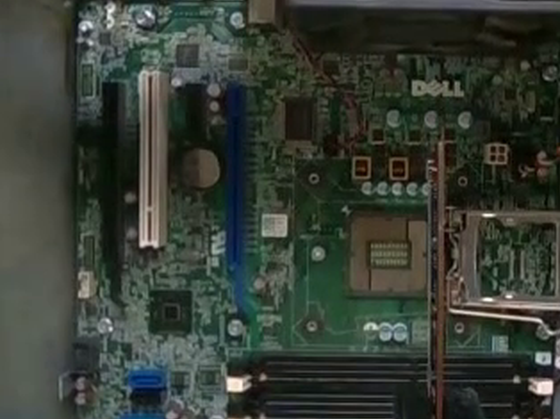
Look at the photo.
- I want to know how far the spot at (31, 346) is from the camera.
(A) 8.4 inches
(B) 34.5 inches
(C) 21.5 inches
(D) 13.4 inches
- D
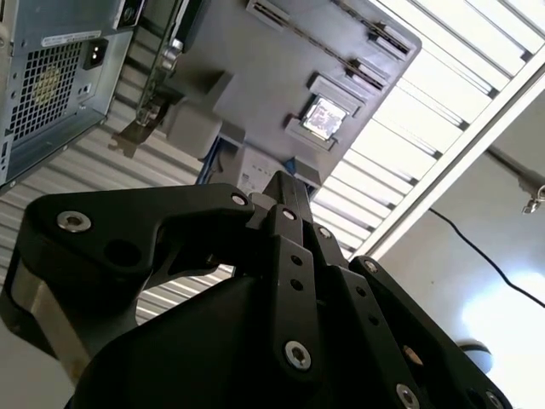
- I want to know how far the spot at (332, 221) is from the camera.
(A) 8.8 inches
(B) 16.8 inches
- B
